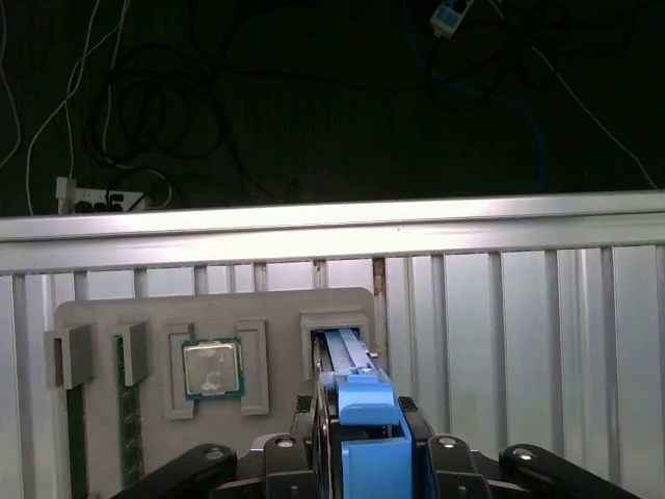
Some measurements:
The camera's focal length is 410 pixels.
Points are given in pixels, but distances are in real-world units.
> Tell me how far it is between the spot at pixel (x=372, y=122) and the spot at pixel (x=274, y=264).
0.914 m.
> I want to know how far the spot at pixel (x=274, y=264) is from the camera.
0.275 m.
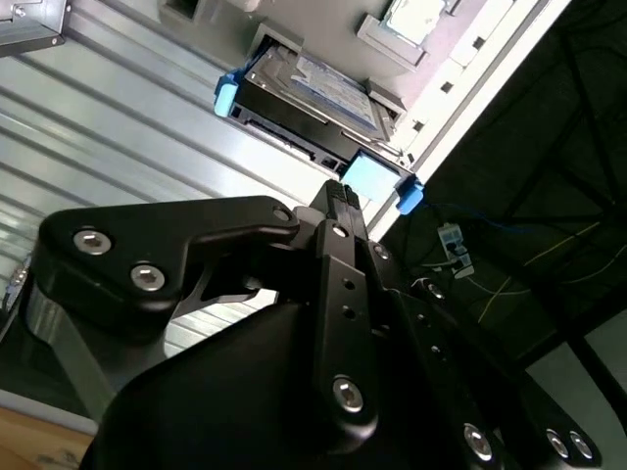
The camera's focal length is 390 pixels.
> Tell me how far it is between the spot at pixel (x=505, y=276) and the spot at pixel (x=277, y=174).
1.321 m.
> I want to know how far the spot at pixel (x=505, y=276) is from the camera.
1.443 m.
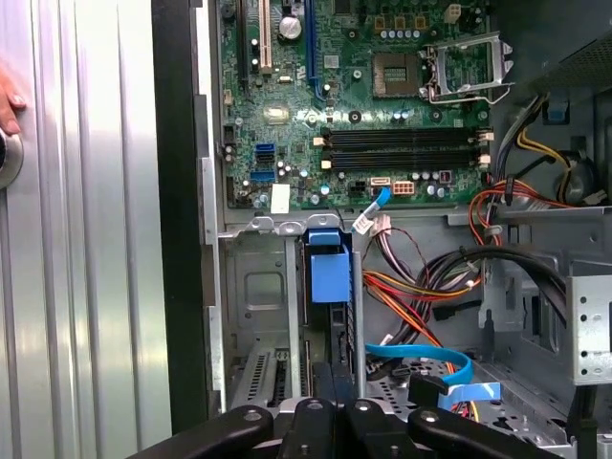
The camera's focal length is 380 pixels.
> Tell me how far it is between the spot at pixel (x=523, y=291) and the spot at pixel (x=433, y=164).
0.148 m.
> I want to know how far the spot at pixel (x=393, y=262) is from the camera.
0.328 m.
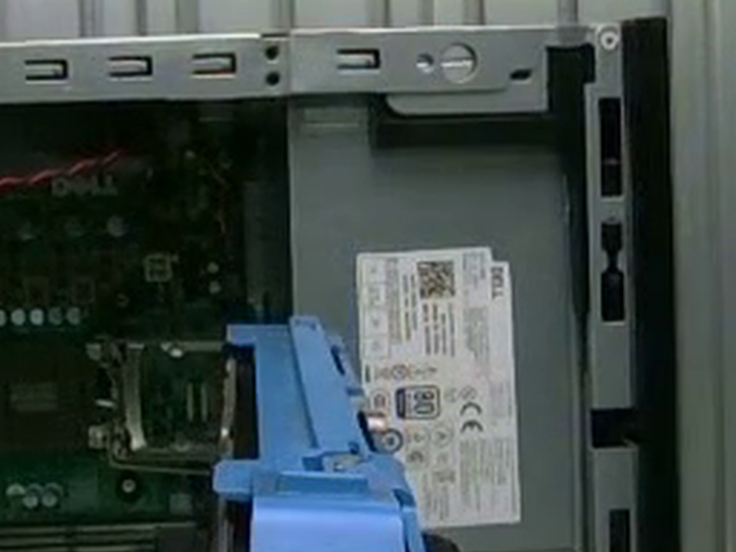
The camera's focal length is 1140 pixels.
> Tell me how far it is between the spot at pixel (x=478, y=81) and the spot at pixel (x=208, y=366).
0.197 m.
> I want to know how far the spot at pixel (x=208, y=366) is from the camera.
0.451 m.
